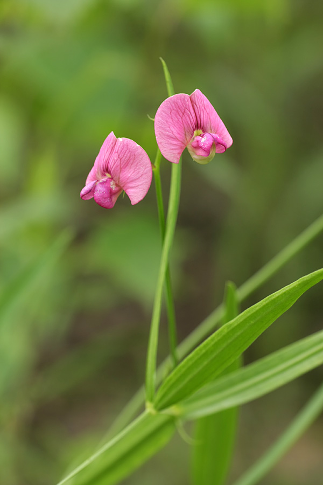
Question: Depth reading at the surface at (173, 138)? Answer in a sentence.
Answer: The camera is 168mm from the surface at (173, 138).

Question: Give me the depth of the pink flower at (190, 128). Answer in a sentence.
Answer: The camera is 172mm from the pink flower at (190, 128).

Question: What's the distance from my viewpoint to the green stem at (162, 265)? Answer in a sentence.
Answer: I'd estimate 181mm.

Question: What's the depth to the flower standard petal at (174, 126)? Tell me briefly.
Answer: Looks like 168mm.

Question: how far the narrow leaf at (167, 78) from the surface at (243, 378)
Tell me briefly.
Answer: Just about 77mm.

